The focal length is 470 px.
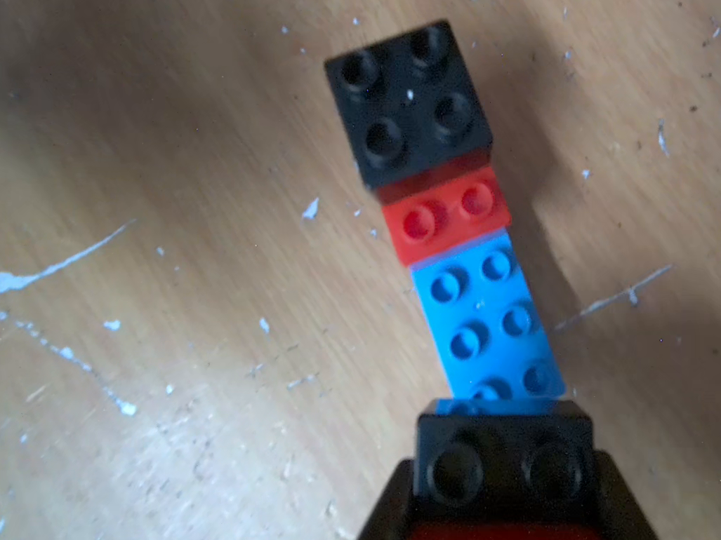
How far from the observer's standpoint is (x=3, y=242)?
0.633 feet

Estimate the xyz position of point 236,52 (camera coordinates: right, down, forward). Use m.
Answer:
(-0.043, -0.074, 0.182)

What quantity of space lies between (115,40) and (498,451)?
7.48 inches

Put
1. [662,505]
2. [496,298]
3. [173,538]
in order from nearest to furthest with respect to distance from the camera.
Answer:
[496,298], [662,505], [173,538]

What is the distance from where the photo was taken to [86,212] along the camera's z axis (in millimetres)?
188

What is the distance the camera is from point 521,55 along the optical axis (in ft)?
0.526

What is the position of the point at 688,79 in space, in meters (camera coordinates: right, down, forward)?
(0.121, -0.066, 0.146)

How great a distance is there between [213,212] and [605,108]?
143mm

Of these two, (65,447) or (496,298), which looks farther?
(65,447)

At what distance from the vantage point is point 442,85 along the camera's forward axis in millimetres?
108

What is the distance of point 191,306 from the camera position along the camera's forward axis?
0.178m

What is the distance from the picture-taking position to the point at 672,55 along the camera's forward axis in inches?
5.82

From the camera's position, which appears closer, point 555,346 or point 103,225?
point 555,346

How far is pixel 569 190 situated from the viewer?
0.504 ft

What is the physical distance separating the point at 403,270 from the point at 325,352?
3.6cm

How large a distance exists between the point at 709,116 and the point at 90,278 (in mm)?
222

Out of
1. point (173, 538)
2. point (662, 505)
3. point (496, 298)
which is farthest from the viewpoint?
point (173, 538)

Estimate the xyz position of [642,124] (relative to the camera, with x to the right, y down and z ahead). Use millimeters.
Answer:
(102, -49, 149)

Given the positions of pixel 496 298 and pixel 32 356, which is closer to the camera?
pixel 496 298

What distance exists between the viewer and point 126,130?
0.188 meters

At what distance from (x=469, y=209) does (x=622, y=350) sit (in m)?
0.078

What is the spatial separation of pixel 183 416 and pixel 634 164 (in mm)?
171

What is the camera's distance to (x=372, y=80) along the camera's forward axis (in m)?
0.107
